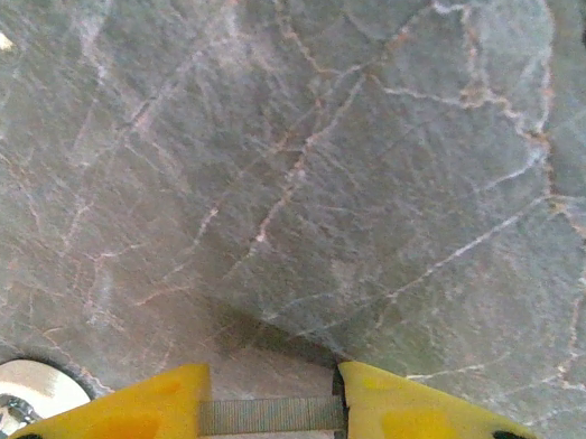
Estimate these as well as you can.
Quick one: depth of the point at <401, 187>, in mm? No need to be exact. 70mm.
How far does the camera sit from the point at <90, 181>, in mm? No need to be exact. 78mm.
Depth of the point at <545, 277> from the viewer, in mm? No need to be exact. 74mm.
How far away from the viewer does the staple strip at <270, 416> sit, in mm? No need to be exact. 84mm.
